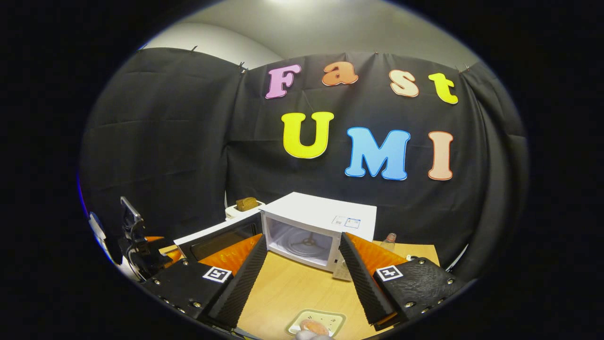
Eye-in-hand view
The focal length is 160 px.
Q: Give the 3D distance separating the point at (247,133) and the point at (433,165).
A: 1205 mm
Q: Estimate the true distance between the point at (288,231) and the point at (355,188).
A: 427 mm
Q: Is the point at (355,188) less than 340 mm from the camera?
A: No
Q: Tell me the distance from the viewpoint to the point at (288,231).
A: 600 mm
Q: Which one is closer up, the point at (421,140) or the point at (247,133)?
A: The point at (421,140)
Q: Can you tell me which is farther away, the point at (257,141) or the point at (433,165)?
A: The point at (257,141)
